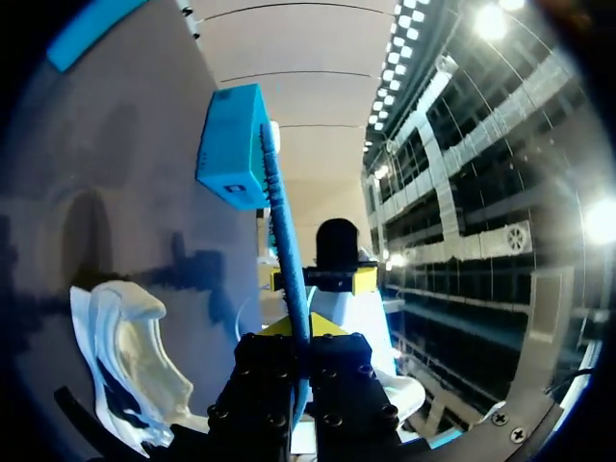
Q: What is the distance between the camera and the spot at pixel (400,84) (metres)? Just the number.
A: 4.75
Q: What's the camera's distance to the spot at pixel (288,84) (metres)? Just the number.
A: 1.71
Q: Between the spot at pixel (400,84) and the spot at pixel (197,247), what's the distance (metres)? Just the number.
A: 7.40
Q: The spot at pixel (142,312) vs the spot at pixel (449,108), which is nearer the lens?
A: spot at pixel (142,312)
